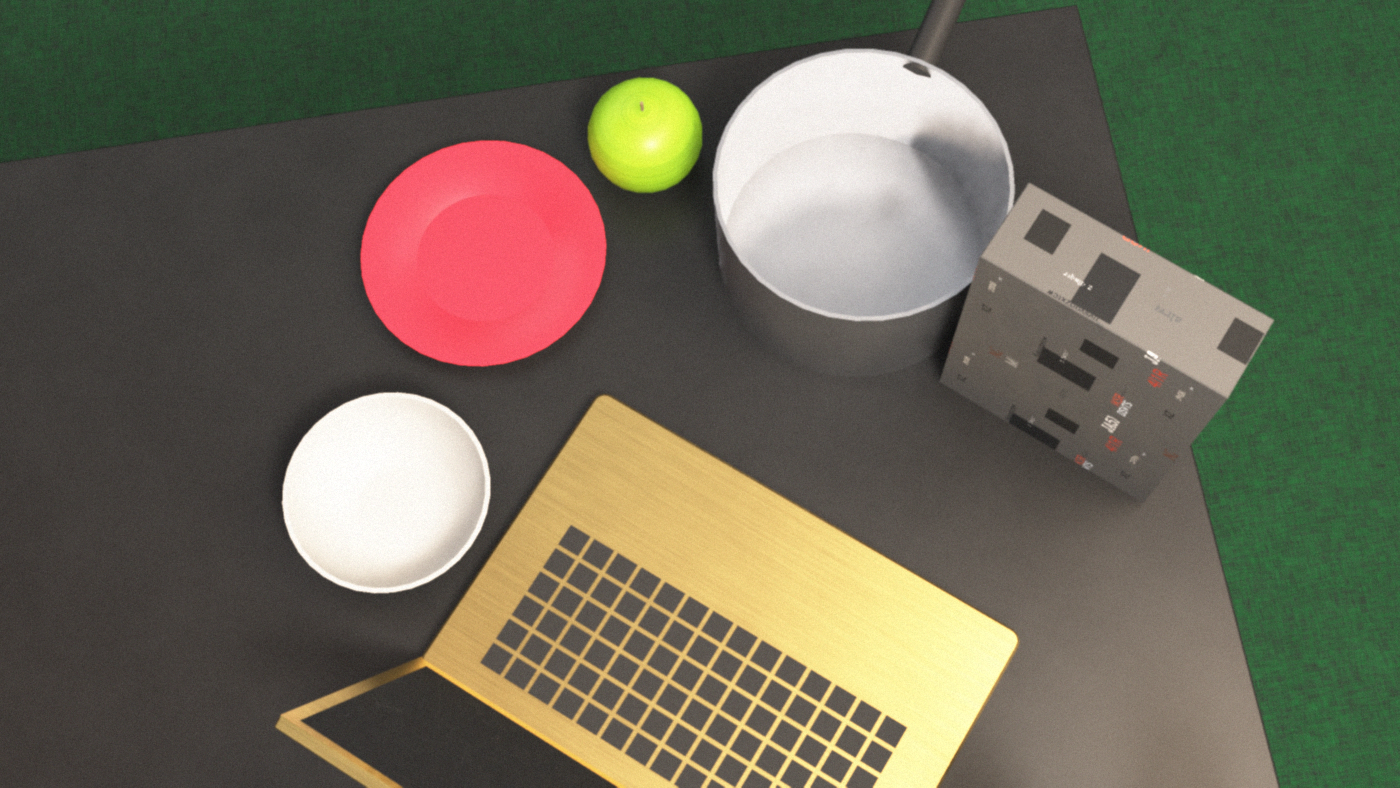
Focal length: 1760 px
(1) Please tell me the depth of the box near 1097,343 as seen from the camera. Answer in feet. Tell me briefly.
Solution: Around 3.4ft.
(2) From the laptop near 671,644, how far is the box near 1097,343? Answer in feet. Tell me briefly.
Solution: My estimate is 1.1ft.
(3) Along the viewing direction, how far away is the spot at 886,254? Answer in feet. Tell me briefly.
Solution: Around 4.2ft.
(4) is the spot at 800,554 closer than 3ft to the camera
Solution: No
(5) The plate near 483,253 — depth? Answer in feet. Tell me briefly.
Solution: Roughly 4.2ft.
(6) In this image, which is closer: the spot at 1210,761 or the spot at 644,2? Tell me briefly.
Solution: Should be the spot at 1210,761.
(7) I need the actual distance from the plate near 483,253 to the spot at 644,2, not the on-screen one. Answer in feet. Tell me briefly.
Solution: roughly 3.5ft
